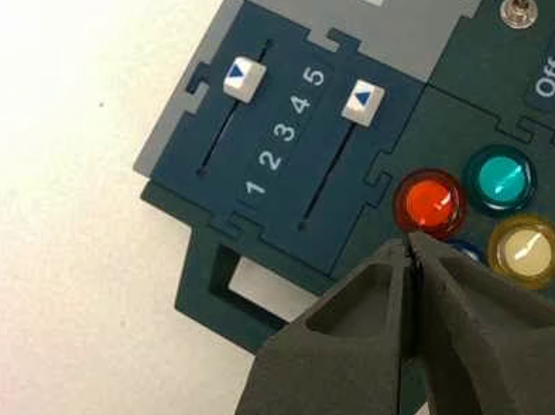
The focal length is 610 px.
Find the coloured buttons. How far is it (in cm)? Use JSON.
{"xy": [500, 179], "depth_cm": 26.7}
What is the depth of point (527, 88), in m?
0.281
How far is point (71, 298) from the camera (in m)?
0.383
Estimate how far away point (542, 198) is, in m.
0.274
